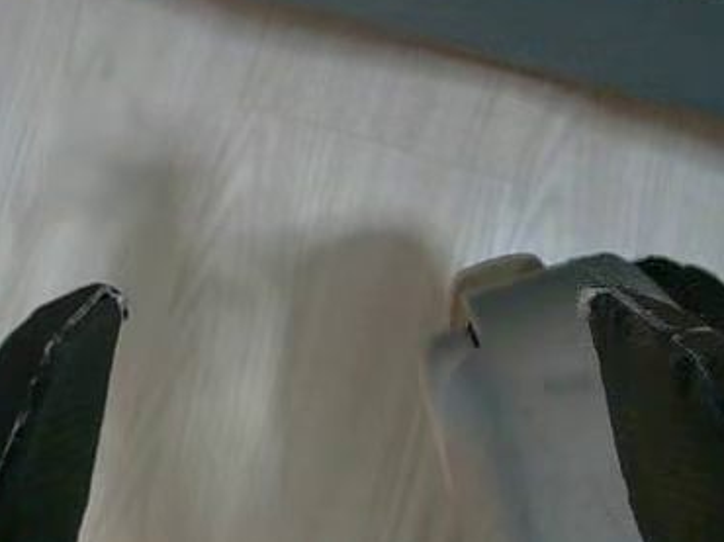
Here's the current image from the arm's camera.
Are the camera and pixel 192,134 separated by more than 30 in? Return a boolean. false
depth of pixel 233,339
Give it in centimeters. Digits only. 45.5
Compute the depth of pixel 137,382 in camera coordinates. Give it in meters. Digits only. 0.456
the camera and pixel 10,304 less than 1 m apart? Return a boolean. true
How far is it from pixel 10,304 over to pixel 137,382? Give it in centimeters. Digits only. 9.1
